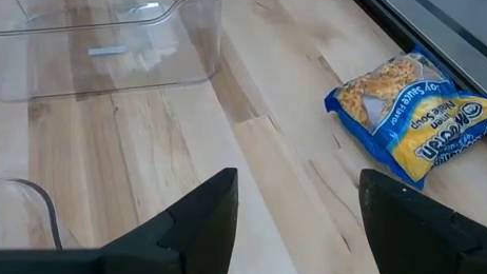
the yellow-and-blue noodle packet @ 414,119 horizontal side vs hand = right
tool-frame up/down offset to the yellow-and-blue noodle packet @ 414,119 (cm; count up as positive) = -4.8
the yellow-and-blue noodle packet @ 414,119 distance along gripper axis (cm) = 19.0
